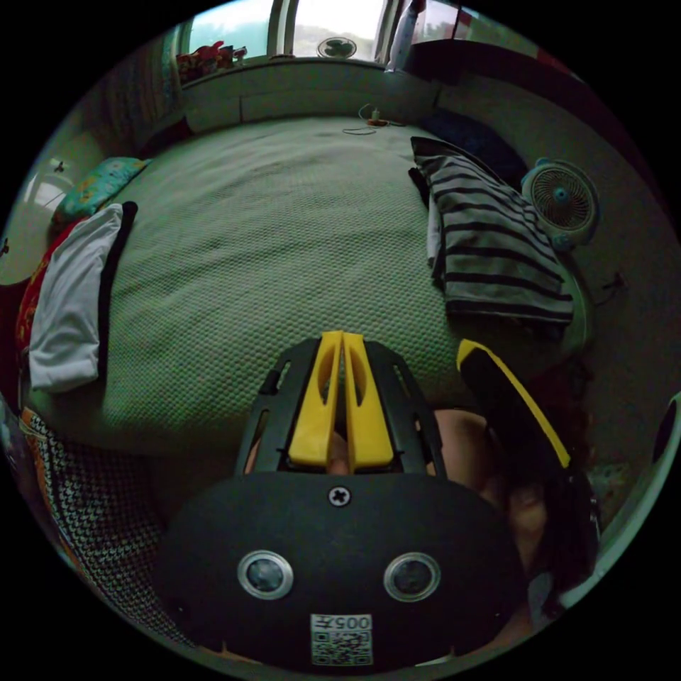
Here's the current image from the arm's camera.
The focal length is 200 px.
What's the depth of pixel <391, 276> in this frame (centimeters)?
28.3 cm.
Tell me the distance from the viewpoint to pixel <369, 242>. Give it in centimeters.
30.4 cm.
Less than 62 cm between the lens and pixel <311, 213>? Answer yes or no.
Yes.
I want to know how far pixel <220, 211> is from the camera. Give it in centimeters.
32.0 cm.
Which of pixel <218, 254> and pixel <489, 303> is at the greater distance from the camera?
Pixel <218, 254>.
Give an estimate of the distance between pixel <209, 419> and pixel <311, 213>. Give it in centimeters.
37.9 cm.
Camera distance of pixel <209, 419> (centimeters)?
21.5 cm.
